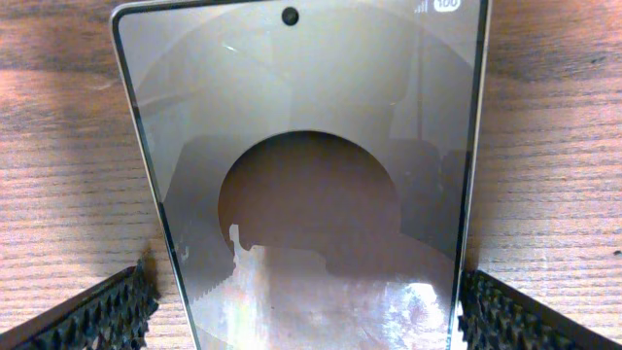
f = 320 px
### In the gripper frame, what is the left/right and up/down move toward the phone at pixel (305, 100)? Use millimeters.
1 to the left / 57 up

